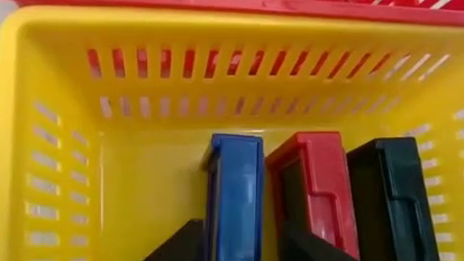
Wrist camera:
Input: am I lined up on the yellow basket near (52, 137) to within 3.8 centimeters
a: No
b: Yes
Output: a
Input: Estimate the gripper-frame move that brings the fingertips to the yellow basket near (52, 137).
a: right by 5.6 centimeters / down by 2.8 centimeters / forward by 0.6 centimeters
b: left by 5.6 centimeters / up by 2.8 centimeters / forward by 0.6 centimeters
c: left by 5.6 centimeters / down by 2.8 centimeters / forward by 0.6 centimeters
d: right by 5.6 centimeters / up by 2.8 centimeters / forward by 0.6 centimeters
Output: b
